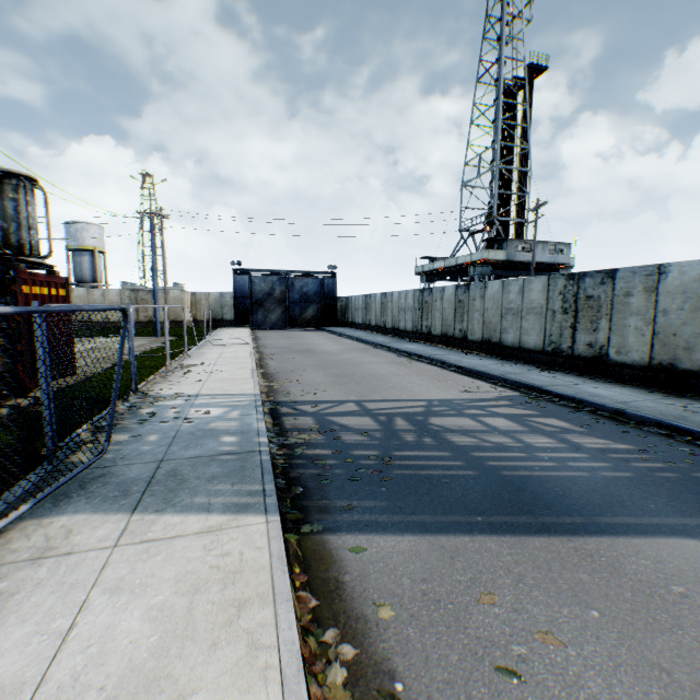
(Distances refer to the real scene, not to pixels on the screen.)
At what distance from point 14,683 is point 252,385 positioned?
7.78 metres

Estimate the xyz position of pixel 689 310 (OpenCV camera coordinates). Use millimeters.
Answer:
(8657, -1018, 8922)

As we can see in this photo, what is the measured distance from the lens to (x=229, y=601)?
260 centimetres

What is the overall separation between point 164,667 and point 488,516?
130 inches

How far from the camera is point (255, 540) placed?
3270 mm

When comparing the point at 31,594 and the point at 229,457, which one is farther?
the point at 229,457

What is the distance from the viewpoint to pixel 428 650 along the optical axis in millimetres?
2443

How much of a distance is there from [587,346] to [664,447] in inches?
249

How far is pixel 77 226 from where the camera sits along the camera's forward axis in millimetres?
43562

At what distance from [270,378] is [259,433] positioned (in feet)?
18.6

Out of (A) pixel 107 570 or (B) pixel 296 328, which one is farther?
(B) pixel 296 328

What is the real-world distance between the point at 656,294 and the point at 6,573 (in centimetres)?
1354

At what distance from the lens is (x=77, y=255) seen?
44.4 meters

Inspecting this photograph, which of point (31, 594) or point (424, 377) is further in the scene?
point (424, 377)

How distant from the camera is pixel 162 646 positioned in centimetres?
224

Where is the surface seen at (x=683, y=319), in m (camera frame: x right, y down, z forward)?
(8.62, -0.78, 9.06)

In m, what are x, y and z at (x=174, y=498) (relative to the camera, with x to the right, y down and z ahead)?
(-2.00, 1.69, 3.98)

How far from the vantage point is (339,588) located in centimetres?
297

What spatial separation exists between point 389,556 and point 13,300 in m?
9.93

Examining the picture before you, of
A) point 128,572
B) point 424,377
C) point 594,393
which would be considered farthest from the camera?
point 424,377

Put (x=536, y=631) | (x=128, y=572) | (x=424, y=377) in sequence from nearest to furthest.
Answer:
1. (x=536, y=631)
2. (x=128, y=572)
3. (x=424, y=377)

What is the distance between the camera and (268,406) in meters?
8.40

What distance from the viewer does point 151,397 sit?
8.34 metres
